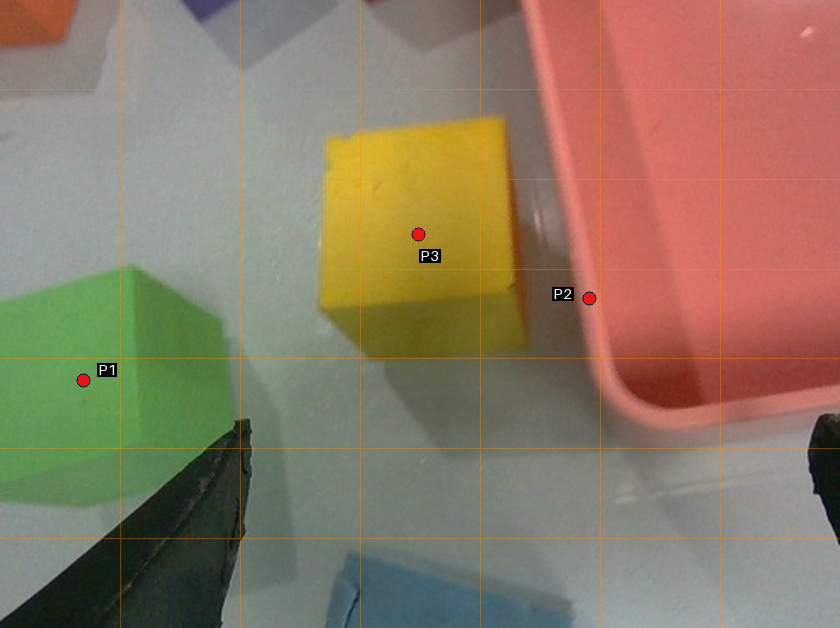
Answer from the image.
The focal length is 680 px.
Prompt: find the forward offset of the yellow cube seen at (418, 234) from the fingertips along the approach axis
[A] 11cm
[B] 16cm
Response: A

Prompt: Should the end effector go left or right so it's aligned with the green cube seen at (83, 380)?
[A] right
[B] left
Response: B

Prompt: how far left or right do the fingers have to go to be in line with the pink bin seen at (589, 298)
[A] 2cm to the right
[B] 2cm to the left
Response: A

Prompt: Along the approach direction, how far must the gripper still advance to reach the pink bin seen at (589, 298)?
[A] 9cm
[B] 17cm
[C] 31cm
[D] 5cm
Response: D

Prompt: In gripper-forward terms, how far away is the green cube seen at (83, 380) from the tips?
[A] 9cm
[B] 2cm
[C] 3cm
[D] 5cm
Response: A

